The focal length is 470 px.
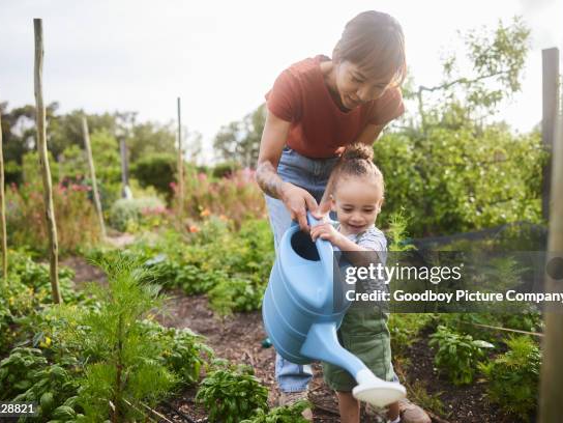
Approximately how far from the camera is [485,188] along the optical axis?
160 inches

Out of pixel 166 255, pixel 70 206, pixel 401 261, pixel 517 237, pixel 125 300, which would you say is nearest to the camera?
pixel 125 300

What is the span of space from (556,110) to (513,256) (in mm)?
1437

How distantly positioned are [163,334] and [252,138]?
73.0ft

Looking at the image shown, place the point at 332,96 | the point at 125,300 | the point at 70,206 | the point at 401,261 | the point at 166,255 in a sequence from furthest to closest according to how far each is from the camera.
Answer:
the point at 70,206 → the point at 166,255 → the point at 401,261 → the point at 332,96 → the point at 125,300

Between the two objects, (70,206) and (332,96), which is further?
(70,206)

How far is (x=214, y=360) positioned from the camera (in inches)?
88.5

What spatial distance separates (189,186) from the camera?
25.4 feet

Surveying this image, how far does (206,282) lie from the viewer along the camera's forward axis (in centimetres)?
399

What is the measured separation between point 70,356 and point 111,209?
22.9 feet

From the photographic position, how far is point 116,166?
1720 cm

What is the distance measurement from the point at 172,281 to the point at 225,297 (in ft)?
3.67

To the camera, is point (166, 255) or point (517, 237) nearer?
point (517, 237)

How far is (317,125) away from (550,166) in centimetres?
282

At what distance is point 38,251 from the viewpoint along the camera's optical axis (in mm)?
5947

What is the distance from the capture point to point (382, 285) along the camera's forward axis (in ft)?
5.28

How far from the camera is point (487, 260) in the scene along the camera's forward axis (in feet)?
9.50

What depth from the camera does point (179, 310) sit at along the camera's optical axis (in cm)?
378

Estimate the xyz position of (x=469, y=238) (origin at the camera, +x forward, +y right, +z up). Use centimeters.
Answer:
(361, 143, -21)

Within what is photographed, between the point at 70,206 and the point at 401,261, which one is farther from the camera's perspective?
the point at 70,206

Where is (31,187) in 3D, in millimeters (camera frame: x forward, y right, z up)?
(7938, -4221, 411)

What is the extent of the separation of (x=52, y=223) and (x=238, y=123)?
81.5 ft

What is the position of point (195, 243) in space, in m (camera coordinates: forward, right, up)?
(5.59, -1.02, -0.37)
